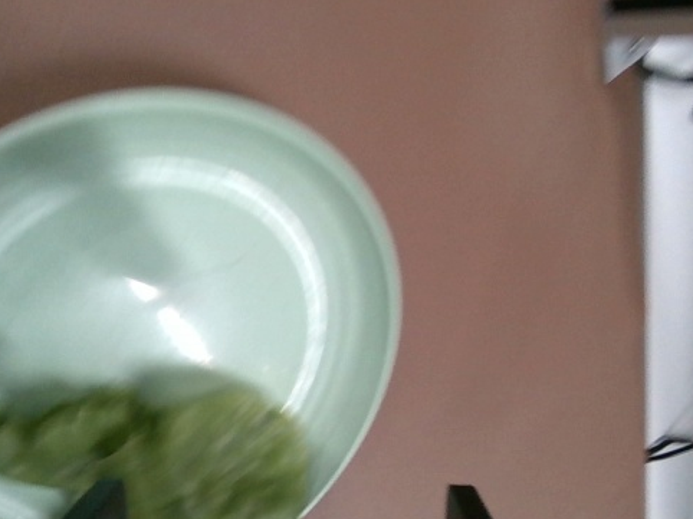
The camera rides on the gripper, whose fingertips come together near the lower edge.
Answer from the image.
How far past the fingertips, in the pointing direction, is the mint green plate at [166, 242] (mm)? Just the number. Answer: 37
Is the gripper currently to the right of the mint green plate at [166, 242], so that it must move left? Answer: yes
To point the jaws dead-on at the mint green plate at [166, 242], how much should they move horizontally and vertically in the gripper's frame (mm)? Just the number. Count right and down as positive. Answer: -44, -80
